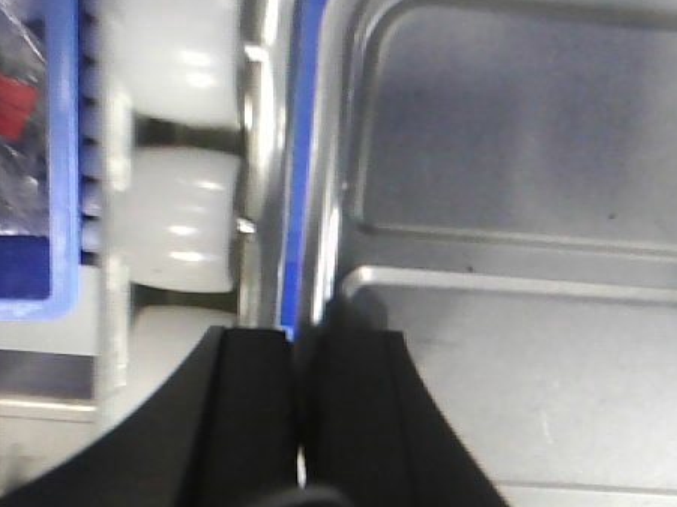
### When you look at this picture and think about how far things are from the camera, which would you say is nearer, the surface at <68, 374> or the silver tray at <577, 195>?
silver tray at <577, 195>

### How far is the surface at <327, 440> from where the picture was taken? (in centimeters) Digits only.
8.7

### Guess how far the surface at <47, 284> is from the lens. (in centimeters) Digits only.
56.3

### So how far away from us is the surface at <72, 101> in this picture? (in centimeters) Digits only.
52.0

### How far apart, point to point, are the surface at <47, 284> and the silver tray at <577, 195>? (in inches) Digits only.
19.7

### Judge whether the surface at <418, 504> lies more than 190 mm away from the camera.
no

